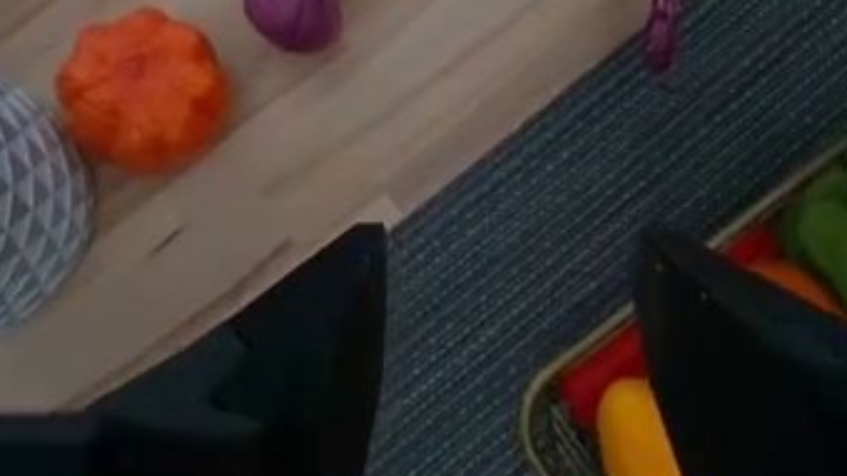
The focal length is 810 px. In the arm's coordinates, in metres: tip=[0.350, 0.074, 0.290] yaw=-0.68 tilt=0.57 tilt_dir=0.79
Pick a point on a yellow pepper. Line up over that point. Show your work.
Yellow pepper: pixel (634, 444)
Going straight down, the gripper lands at: (435, 296)
Offset right in the image ≈ 0.077 m
Offset up in the image ≈ -0.060 m
Image right, in the arm's axes = (cos(yaw), sin(yaw)) = (cos(-0.68), sin(-0.68)) = (0.778, -0.629)
Image up, in the arm's axes = (-sin(yaw), cos(yaw)) = (0.629, 0.778)
Move = offset right × image right + offset up × image up = 0.077 × (0.778, -0.629) + (-0.060) × (0.629, 0.778) = (0.022, -0.095) m
Goal = tip + move = (0.350, 0.074) + (0.022, -0.095) = (0.372, -0.021) m
Distance to move = √(0.022² + (-0.095)²) = 0.098 m
Lined up before the move (within 0.02 m)? 0.098 ≥ 0.02, so no
